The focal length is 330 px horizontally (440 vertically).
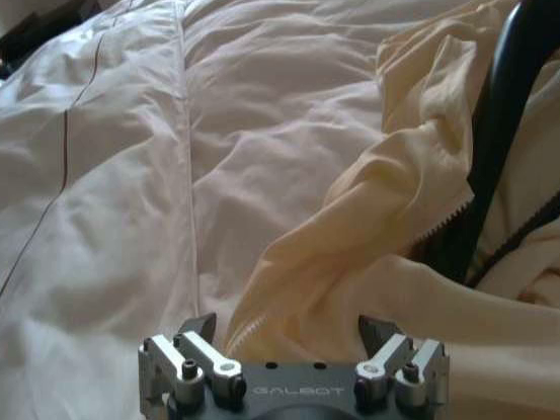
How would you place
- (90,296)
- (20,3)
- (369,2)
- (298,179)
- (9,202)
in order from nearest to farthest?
(90,296) < (298,179) < (9,202) < (369,2) < (20,3)

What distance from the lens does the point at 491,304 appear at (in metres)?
0.188

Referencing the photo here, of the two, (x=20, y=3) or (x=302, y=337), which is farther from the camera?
(x=20, y=3)

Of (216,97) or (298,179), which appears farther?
(216,97)

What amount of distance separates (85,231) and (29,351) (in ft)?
0.341

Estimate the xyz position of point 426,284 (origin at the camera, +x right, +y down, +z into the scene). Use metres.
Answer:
(0.092, 0.036, 0.209)

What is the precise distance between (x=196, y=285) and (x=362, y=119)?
0.221 meters

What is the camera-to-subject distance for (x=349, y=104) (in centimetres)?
39.5

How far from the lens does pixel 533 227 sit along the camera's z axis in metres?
0.226

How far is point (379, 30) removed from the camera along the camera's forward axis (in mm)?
505

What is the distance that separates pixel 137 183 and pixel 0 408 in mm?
196

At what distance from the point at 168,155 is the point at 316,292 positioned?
0.825 ft

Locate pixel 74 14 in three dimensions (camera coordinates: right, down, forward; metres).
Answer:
(-1.332, -0.949, 2.090)

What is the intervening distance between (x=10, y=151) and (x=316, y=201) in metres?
0.475

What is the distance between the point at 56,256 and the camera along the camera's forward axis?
28.6 centimetres

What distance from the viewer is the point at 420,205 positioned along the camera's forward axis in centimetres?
23.4

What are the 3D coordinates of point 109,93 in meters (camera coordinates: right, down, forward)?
(-0.258, -0.132, 0.490)

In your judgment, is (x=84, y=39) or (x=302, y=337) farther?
(x=84, y=39)

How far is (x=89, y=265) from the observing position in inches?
10.99

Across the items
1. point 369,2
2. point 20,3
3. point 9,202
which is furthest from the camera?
point 20,3

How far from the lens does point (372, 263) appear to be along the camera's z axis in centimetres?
23.8

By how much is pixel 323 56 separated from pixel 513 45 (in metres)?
0.270

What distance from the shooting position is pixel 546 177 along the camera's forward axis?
248 millimetres
